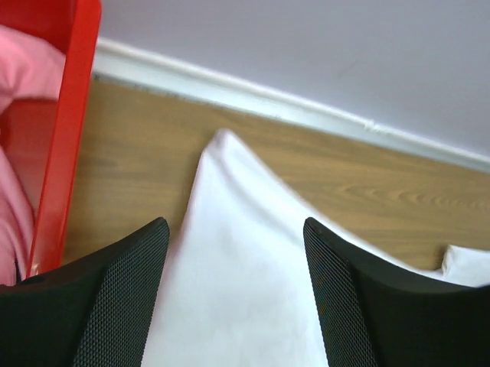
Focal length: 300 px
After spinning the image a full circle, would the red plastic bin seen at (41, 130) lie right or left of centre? left
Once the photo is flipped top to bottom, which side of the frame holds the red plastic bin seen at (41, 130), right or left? left
